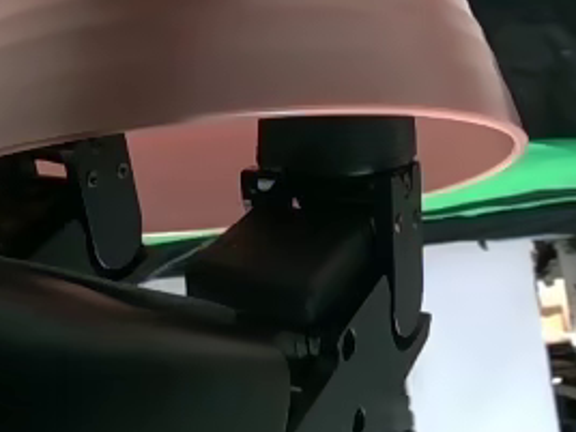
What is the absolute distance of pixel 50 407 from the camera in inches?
2.74

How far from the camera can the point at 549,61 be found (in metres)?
0.817

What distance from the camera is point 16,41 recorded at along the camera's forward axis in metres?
0.114

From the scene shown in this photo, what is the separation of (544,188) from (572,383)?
15.758 ft

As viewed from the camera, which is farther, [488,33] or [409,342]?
[488,33]

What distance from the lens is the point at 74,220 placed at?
0.410 feet

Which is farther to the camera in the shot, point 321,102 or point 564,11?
point 564,11

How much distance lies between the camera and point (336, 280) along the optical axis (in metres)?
0.118

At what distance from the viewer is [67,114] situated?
4.31 inches

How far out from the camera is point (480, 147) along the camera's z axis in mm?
182

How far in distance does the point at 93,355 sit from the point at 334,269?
5.0 cm

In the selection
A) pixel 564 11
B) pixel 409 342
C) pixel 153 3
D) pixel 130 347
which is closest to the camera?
pixel 130 347

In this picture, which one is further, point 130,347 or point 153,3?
point 153,3

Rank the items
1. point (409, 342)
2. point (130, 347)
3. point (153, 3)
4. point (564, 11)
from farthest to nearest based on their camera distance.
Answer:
point (564, 11) > point (409, 342) > point (153, 3) > point (130, 347)

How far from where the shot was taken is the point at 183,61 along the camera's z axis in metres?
0.110

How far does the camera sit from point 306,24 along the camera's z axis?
0.114 metres

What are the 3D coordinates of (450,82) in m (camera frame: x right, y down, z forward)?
(0.024, -0.020, 0.126)

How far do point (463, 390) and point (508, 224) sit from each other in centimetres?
84.3

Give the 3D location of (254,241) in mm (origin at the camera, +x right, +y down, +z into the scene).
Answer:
(-5, 3, 121)

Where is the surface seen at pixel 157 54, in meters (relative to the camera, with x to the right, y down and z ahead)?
(-0.017, -0.021, 0.110)

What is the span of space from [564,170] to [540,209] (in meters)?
0.323
